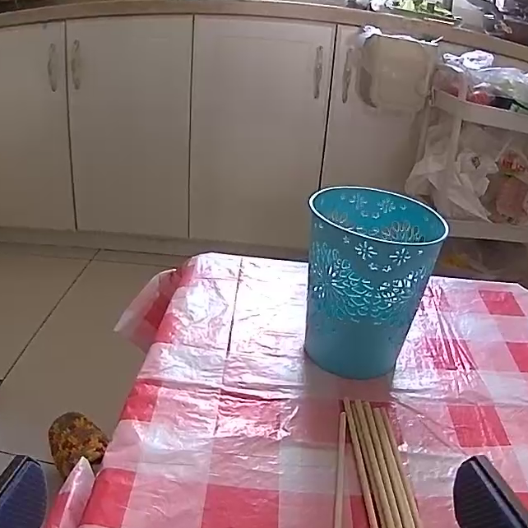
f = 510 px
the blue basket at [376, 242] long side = 196 mm.
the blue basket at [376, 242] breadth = 110 mm.
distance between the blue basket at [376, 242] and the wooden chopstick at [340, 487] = 203 mm.
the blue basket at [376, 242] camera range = 407 mm.
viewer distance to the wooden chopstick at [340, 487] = 389 mm.
